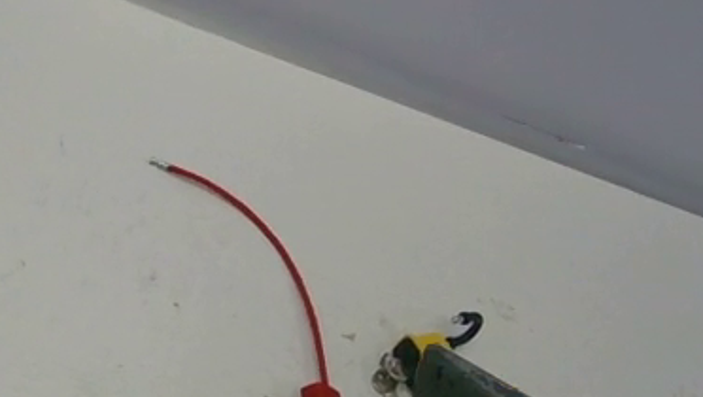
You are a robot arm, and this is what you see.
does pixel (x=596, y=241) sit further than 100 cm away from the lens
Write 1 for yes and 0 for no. 0
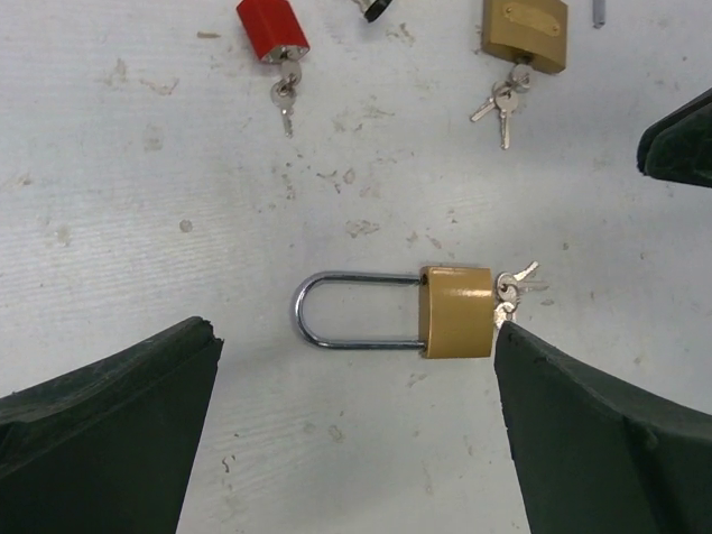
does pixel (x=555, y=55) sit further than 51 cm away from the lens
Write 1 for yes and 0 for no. 0
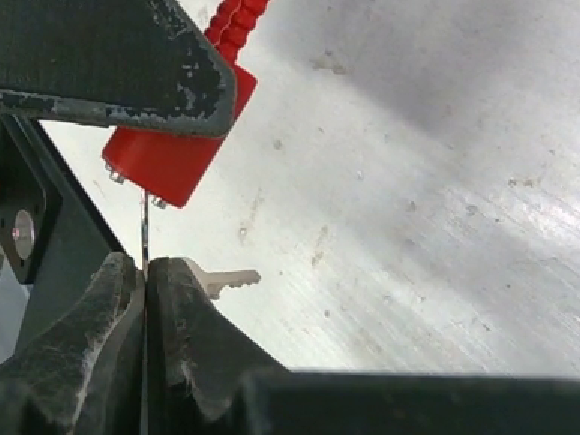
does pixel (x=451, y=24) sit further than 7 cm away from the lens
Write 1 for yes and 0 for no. 1
